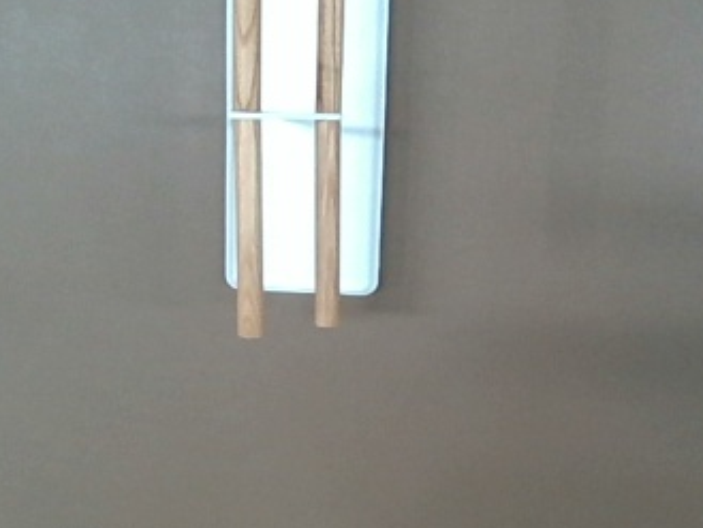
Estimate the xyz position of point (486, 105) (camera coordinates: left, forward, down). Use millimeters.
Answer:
(-90, 551, -105)

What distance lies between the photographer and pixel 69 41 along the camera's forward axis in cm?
56.9

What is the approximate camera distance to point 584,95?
0.545 m

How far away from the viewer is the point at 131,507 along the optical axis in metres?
0.624

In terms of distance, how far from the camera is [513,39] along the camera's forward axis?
0.543m

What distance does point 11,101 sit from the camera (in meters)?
0.580

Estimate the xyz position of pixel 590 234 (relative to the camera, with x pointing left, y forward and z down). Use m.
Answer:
(-0.164, 0.560, -0.020)

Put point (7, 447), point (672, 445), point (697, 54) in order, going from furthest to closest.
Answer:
point (7, 447)
point (672, 445)
point (697, 54)

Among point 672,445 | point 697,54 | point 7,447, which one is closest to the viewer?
point 697,54

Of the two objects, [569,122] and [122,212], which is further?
[122,212]

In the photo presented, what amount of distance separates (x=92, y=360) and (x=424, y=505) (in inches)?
10.34

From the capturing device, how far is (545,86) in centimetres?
54.6

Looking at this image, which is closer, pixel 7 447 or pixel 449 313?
pixel 449 313

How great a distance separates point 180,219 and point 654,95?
33.3cm

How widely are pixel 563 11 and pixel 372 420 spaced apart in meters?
0.309

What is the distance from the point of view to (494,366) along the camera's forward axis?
1.908 feet

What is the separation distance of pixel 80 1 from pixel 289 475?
14.17 inches

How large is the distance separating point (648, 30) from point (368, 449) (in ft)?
1.139

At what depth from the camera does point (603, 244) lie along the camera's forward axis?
0.560 meters

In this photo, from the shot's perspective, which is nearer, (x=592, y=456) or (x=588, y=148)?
(x=588, y=148)

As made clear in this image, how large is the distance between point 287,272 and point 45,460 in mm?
236

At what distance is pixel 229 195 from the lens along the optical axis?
0.576 meters

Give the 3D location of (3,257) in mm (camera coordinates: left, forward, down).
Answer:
(245, 599, -4)
